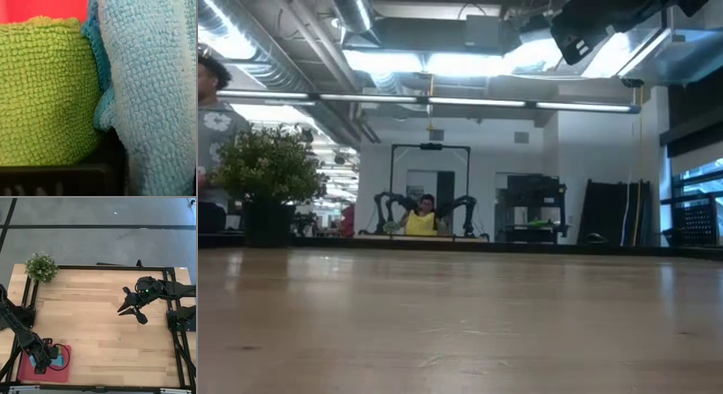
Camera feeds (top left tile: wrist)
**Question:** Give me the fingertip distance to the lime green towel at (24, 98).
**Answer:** 6.7 centimetres

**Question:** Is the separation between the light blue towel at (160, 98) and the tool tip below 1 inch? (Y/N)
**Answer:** N

